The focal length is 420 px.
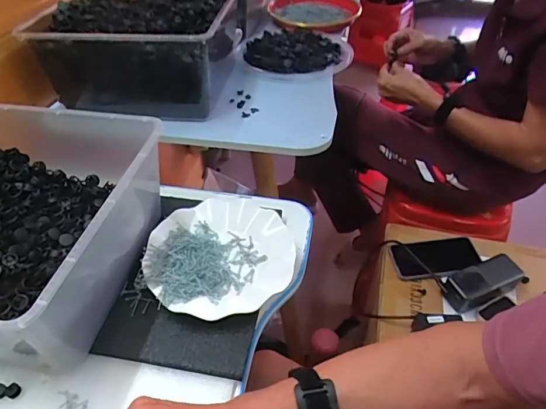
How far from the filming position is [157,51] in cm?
62.5

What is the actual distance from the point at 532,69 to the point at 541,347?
51.0cm

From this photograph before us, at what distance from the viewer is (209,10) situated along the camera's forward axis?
71.3 cm

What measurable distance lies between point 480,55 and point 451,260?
41.5cm

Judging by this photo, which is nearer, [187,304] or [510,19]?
[187,304]

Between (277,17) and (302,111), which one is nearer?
(302,111)

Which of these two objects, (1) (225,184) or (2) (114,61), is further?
(1) (225,184)

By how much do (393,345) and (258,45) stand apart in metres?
0.711

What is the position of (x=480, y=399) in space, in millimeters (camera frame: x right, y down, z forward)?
(182, 171, 371)

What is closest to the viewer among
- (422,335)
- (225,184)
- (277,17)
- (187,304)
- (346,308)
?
(422,335)

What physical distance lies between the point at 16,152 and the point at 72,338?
0.319m

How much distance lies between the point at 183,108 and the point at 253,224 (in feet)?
0.836

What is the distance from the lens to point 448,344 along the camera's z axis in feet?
1.270

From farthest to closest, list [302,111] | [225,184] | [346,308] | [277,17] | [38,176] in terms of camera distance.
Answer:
[225,184] → [346,308] → [277,17] → [302,111] → [38,176]

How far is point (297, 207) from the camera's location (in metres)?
0.634

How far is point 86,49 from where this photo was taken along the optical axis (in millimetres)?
638

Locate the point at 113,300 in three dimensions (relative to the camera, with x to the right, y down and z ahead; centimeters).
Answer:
(-18.0, 10.8, 47.8)

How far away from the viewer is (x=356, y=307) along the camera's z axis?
1206mm

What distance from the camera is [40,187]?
0.587 meters

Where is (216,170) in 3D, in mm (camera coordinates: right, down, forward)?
(-188, -112, 1410)

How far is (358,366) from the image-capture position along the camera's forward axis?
15.73 inches

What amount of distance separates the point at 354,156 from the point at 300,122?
0.372 metres

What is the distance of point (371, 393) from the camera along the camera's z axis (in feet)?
1.244
